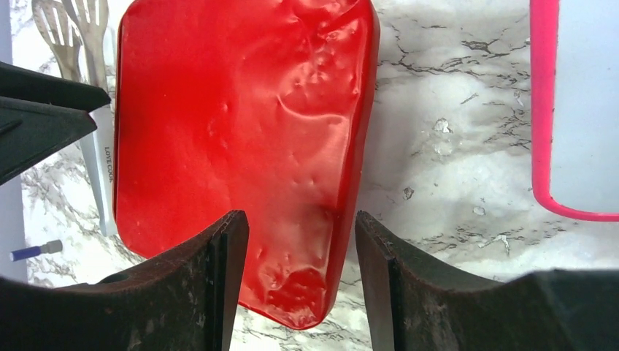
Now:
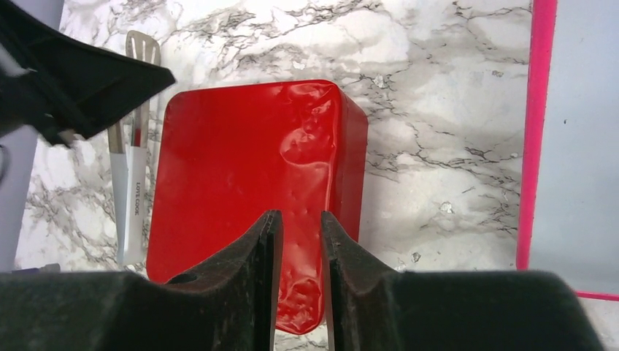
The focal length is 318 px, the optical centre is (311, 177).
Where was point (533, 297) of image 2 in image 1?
on the gripper
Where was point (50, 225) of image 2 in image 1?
[45, 203]
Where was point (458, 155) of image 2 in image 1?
[454, 54]
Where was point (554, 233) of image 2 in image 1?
[589, 132]
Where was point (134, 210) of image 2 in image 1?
[108, 178]
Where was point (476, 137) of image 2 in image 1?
[476, 24]
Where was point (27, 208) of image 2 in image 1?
[23, 188]
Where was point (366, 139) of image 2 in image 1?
hidden
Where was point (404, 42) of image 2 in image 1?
out of view
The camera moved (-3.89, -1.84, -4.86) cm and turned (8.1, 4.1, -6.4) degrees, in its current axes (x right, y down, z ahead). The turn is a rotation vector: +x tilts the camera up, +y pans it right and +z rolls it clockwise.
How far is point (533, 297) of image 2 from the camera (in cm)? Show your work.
Same point in image 1: it moves with the camera, so can't triangulate
Estimated depth ≈ 3.2 cm
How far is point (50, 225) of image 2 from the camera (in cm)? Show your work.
Same point in image 1: (45, 203)
Lens distortion: small
Corrected for the turn = (45, 203) rotated by (-8.1, -4.1, 6.4) degrees = (-5, 218)
Shift in x = -5 − 50 = -55 px
Pixels from centre = -5 − 311 = -316 px
Depth = (focal length × move right − pixels from centre × move ahead) / shift = (318 × (-3.89) − (-316) × (-4.86)) / (-55) = (-1237.02 − 1535.76) / (-55) = -2772.78 / (-55) = 50.4 cm
